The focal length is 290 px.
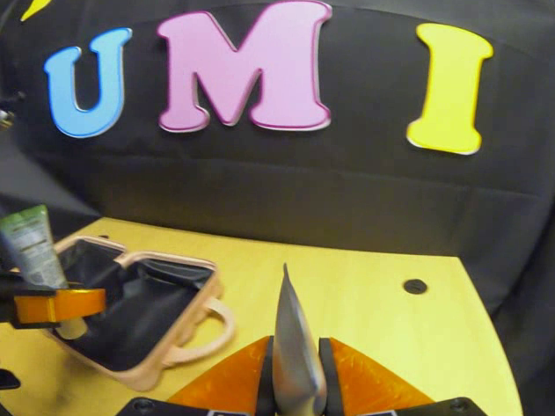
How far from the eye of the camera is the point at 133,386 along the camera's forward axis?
0.899ft

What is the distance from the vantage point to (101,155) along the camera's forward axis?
2.177 ft

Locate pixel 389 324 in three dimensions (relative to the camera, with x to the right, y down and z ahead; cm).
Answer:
(18.8, 22.6, 41.6)

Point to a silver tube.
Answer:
(294, 349)

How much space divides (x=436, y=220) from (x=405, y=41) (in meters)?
0.433

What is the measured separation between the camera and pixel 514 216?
49.6 cm

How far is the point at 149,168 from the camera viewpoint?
2.153ft

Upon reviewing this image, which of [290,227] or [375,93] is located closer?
[375,93]

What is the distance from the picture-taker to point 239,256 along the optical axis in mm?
664

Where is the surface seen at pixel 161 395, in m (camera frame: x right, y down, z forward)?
(-0.167, 0.290, 0.284)

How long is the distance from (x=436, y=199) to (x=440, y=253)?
6.75 inches

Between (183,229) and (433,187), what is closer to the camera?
(433,187)

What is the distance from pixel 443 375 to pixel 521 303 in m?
0.477

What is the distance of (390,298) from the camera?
18.99 inches

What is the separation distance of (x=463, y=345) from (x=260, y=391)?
17.06 inches

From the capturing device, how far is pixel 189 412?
6.2 cm

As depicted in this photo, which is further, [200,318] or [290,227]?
[290,227]

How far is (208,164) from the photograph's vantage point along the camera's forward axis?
614mm
